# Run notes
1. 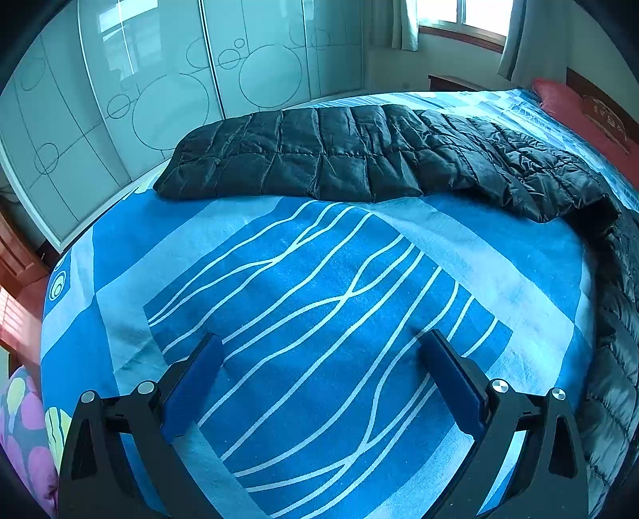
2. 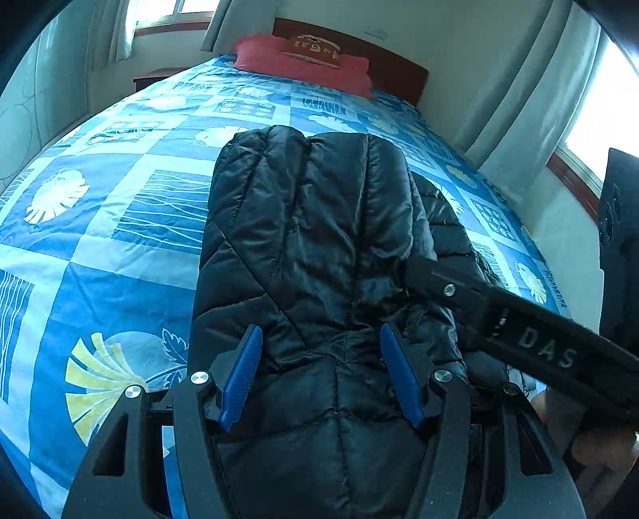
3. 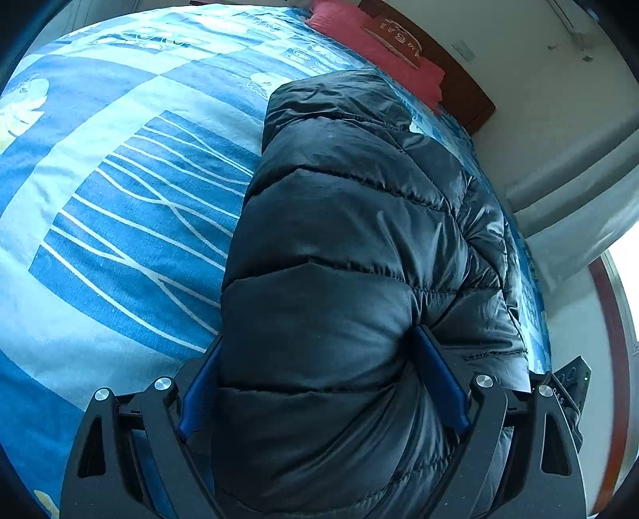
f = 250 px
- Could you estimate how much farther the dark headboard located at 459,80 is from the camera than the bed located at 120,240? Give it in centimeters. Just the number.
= 93.6
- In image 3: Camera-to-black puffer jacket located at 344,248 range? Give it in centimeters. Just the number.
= 8.6
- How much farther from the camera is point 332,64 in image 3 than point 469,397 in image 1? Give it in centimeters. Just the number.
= 35.0
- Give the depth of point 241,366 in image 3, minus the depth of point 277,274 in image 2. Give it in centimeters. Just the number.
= -4.9
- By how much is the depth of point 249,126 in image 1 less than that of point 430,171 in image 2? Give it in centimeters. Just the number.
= 40.0
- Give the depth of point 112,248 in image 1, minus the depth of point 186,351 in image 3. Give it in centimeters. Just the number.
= 6.8
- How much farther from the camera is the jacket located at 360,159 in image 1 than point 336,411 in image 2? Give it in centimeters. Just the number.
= 8.2
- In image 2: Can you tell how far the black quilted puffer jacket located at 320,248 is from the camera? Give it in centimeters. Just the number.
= 13.2
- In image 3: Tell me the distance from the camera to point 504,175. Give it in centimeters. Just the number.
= 92.8
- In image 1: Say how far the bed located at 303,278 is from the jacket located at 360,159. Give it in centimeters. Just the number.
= 11.0
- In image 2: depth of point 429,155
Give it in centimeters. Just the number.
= 73.1
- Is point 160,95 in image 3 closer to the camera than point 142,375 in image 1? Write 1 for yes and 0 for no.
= 0
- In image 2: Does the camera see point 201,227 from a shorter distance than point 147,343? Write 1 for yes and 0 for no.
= 0
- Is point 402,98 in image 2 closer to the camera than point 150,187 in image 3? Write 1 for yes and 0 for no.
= 0
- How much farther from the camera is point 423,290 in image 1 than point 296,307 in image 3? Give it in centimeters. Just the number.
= 4.2
